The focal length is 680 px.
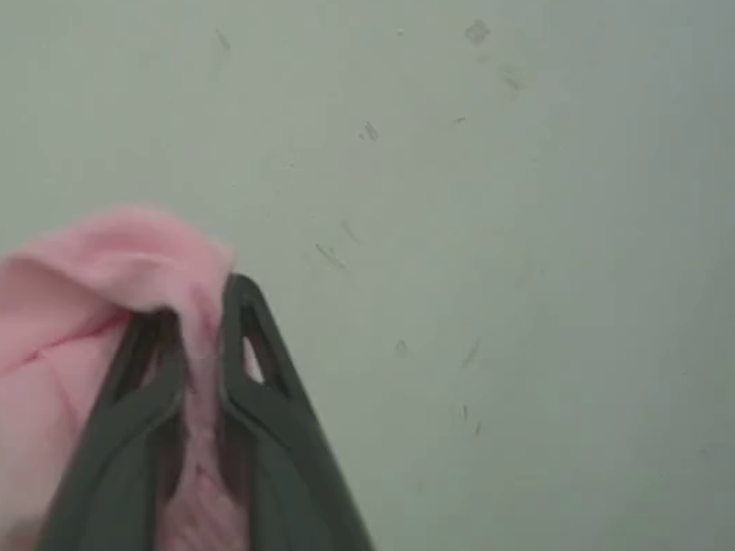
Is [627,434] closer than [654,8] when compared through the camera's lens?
No

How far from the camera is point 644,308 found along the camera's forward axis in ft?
1.994

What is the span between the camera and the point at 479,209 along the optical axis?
20.73 inches

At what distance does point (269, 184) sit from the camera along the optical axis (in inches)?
18.36

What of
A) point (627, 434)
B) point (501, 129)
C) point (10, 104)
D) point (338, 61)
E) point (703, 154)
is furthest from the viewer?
point (627, 434)

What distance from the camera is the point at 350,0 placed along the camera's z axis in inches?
17.32

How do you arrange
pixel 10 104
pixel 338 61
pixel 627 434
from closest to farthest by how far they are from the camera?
pixel 10 104, pixel 338 61, pixel 627 434

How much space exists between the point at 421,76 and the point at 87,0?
0.747 ft

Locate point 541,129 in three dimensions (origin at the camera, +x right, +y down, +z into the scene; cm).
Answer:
(12.3, -10.6, 51.9)

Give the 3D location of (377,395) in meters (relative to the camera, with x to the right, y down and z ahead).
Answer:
(0.005, 0.092, 0.558)

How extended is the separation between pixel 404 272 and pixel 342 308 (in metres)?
0.053

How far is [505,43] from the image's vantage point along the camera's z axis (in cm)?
48.7

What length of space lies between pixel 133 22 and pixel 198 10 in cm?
4.2

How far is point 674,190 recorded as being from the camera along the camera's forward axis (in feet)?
1.887

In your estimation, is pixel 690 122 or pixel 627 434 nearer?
pixel 690 122

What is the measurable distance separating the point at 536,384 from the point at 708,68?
0.273 meters

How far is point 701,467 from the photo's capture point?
2.287ft

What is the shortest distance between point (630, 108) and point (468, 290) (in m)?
0.177

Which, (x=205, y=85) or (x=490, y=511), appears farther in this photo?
(x=490, y=511)

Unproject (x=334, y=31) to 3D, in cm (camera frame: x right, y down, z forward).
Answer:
(-2.1, -16.1, 44.3)

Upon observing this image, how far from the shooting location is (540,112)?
51.4 centimetres

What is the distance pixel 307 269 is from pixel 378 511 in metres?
0.227

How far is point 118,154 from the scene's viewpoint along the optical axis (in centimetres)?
42.4
